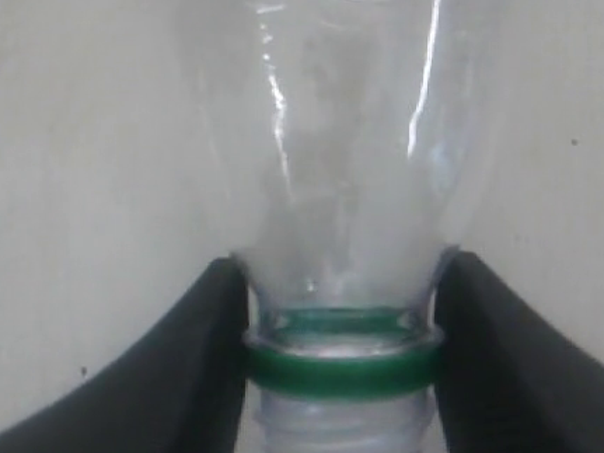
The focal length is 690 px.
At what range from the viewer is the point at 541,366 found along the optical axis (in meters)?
0.084

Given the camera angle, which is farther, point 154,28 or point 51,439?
point 154,28

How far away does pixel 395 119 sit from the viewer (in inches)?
5.43

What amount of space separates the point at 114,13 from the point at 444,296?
90 mm

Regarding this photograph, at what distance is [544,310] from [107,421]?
92 mm

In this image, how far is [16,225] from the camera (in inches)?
5.76

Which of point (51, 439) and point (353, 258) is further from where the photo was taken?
point (353, 258)

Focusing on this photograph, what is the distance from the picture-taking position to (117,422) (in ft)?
0.247

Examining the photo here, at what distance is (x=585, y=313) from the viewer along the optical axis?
0.136 m

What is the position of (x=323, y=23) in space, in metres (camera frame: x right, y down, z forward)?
(0.004, -0.041, 0.138)

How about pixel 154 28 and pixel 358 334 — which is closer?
pixel 358 334

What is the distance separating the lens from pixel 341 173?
137mm

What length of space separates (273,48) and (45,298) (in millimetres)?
69

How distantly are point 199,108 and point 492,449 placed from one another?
0.287 ft

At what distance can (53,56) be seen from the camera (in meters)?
0.146

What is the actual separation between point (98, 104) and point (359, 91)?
0.054 metres

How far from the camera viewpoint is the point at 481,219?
0.453ft

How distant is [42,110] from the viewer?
14.6 centimetres

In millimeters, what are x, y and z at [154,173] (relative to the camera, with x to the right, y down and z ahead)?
(-30, -11, 144)

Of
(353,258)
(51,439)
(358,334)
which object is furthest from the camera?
(353,258)

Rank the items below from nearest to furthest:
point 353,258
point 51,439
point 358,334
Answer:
point 51,439 → point 358,334 → point 353,258

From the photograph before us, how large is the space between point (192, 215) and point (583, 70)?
0.279ft

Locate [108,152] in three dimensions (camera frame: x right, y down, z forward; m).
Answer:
(-0.040, -0.016, 0.145)
